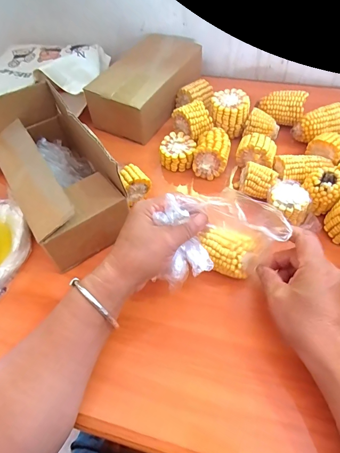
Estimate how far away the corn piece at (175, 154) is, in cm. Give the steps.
Opposite edges: (179, 131), (179, 172)
Physical size ≈ 6.3 cm
Size in the image = 172 − 131 = 41 px
Focal length ≈ 310 px
Depth = focal length × physical size ÷ size in the image = 310 × 6.3 ÷ 41 = 47.6 cm
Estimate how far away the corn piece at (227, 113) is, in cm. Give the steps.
Opposite edges: (232, 88), (232, 139)
Physical size ≈ 8.1 cm
Size in the image = 139 − 88 = 51 px
Depth = focal length × physical size ÷ size in the image = 310 × 8.1 ÷ 51 = 49.2 cm
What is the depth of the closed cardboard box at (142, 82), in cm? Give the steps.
Opposite edges: (183, 37), (102, 130)
Physical size ≈ 21.8 cm
Size in the image = √((183 − 102)² + (130 − 37)²) = 123 px
Depth = focal length × physical size ÷ size in the image = 310 × 21.8 ÷ 123 = 54.9 cm
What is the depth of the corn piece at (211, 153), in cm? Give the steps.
Opposite edges: (219, 127), (204, 179)
Physical size ≈ 7.9 cm
Size in the image = √((219 − 204)² + (179 − 127)²) = 54 px
Depth = focal length × physical size ÷ size in the image = 310 × 7.9 ÷ 54 = 45.4 cm
